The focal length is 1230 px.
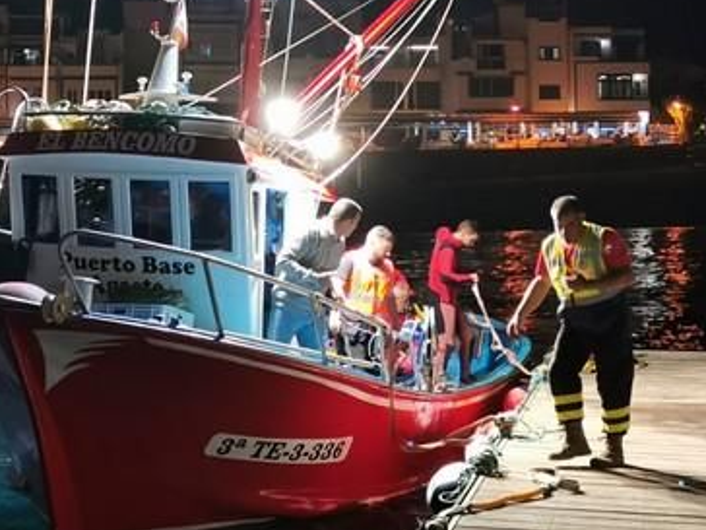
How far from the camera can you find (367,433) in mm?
11109

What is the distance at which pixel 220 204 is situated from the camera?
36.1 ft

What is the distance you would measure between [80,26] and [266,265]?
59.4 m

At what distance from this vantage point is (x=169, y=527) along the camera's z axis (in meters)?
10.3

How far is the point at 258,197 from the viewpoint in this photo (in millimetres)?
11336

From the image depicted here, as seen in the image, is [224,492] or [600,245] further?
[224,492]

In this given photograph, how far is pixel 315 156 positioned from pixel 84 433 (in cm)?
468

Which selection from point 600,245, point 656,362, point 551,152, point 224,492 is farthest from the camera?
point 551,152

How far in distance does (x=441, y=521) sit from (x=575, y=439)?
2087 mm

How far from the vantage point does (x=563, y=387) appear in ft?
27.0

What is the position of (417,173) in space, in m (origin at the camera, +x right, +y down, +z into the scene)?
(3.01, -4.21, 56.67)

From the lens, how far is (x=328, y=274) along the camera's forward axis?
1110 centimetres

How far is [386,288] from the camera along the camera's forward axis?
11499 mm

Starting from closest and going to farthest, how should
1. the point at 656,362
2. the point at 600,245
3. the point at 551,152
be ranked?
the point at 600,245
the point at 656,362
the point at 551,152

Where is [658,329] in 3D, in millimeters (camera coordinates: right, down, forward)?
(6538, 1377, 25990)

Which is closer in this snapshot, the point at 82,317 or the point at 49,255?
the point at 82,317

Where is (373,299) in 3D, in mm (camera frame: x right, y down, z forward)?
(192, 323, 11434)

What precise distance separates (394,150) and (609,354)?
4941 cm

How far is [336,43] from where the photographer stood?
2593 inches

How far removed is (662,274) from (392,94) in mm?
30621

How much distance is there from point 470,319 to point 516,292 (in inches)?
669

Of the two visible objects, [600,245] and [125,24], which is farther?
[125,24]

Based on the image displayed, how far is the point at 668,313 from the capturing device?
28210 millimetres
